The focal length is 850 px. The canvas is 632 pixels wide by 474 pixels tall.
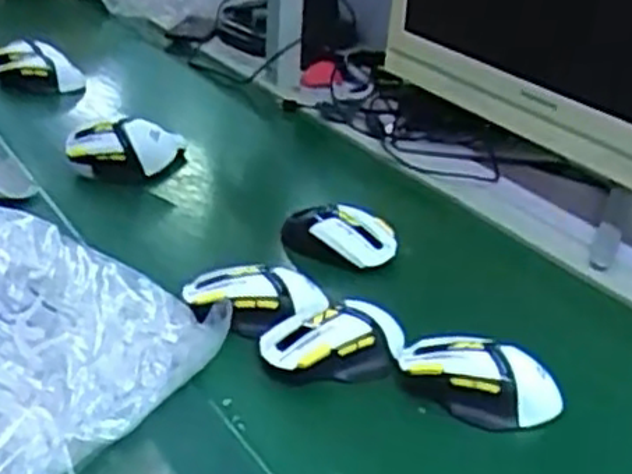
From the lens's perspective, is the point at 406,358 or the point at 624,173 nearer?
the point at 406,358

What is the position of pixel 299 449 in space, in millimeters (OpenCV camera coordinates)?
(-12, 148, 593)

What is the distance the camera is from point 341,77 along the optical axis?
135.5cm

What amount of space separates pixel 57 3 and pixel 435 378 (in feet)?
5.142

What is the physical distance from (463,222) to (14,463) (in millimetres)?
614

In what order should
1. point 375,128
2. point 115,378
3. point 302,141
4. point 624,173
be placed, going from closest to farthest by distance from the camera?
point 115,378 < point 624,173 < point 375,128 < point 302,141

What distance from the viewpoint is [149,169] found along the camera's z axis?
40.18 inches

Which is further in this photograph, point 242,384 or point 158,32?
point 158,32

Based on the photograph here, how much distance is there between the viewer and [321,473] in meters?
0.579

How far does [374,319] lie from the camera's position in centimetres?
68.0

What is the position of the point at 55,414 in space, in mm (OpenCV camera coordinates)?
(-168, 114, 554)

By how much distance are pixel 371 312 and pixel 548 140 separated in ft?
1.104

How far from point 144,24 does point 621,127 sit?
3.860 feet

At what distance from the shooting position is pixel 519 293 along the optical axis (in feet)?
3.065

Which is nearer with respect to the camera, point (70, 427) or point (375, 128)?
point (70, 427)

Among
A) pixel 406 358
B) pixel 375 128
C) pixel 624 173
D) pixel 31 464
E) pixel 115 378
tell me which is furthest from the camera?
pixel 375 128

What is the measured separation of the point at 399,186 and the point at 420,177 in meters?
0.062

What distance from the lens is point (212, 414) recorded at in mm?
608

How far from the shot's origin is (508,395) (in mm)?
617

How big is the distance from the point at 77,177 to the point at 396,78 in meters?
0.461

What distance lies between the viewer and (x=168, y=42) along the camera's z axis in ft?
5.422

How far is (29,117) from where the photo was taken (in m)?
1.142

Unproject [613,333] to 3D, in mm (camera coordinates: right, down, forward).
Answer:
(285, 93, 813)
